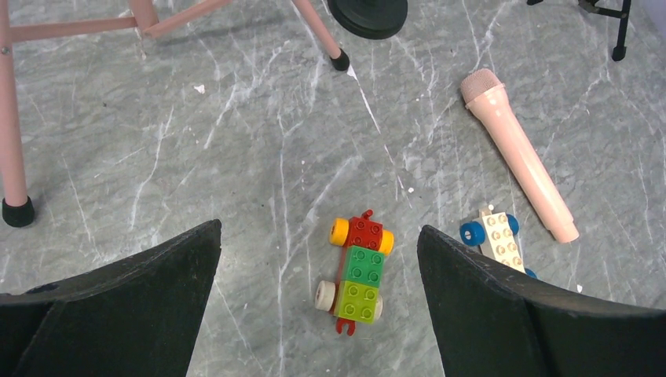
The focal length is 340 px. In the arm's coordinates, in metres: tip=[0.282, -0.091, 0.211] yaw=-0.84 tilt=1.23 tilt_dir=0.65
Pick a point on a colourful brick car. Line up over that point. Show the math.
Colourful brick car: pixel (348, 298)
Spot straight below the gripper: (278, 272)
Error right in the image ≈ 0.058 m
Error up in the image ≈ -0.024 m
Image right, in the arm's axes = (cos(yaw), sin(yaw)) = (cos(-0.84), sin(-0.84)) = (0.667, -0.745)
Image up, in the arm's axes = (-sin(yaw), cos(yaw)) = (0.745, 0.667)
Move = error right · image right + error up · image up = 0.058 · (0.667, -0.745) + (-0.024) · (0.745, 0.667) = (0.021, -0.059) m
Target = tip + move = (0.282, -0.091) + (0.021, -0.059) = (0.303, -0.150) m
Distance to move = √(0.021² + (-0.059)²) = 0.063 m
Lined up before the move (within 0.02 m)? 0.063 ≥ 0.02, so no
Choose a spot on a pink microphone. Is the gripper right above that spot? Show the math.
Pink microphone: pixel (481, 86)
Spot straight below the gripper: (278, 272)
Error right in the image ≈ 0.225 m
Error up in the image ≈ 0.221 m
Image right, in the arm's axes = (cos(yaw), sin(yaw)) = (cos(-0.84), sin(-0.84)) = (0.667, -0.745)
Image up, in the arm's axes = (-sin(yaw), cos(yaw)) = (0.745, 0.667)
Move = error right · image right + error up · image up = 0.225 · (0.667, -0.745) + 0.221 · (0.745, 0.667) = (0.315, -0.020) m
Target = tip + move = (0.282, -0.091) + (0.315, -0.020) = (0.597, -0.111) m
Distance to move = √(0.315² + (-0.020)²) = 0.316 m
Lined up (within 0.02 m)? 0.316 ≥ 0.02, so no
